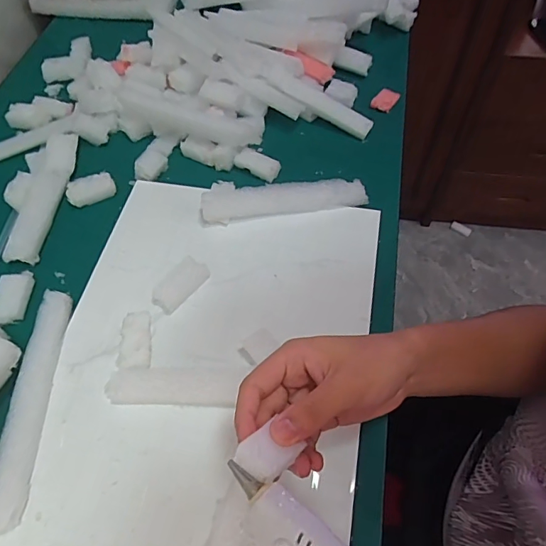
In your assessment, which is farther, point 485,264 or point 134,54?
point 485,264

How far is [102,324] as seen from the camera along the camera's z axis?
461 millimetres

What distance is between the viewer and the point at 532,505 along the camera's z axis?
12.57 inches

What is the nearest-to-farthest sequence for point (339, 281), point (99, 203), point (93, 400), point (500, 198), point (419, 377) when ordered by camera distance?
point (419, 377) < point (93, 400) < point (339, 281) < point (99, 203) < point (500, 198)

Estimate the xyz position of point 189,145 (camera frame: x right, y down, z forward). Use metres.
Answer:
(-0.106, -0.162, 0.576)

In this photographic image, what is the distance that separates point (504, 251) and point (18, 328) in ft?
4.071

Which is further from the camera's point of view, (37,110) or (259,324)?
(37,110)

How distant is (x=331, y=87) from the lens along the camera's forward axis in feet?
2.001

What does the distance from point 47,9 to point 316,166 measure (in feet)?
1.802

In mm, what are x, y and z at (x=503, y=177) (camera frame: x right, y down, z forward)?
(590, -243, 1143)

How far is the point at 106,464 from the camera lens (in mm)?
394

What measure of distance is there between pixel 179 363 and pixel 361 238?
23.9 cm

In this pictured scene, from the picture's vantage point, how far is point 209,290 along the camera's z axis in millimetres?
471

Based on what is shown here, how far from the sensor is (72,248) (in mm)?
524

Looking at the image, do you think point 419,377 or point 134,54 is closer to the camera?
point 419,377

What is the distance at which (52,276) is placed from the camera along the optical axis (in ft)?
1.643

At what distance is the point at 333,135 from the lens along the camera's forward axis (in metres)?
0.597

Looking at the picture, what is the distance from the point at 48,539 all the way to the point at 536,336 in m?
0.438

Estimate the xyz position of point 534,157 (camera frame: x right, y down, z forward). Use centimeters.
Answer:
(62.3, -27.3, 105.9)

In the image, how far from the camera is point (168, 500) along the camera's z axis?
1.236ft

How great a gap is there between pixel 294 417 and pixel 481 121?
0.951m

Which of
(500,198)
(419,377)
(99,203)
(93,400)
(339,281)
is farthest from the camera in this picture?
(500,198)

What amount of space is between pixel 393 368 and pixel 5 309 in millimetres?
394
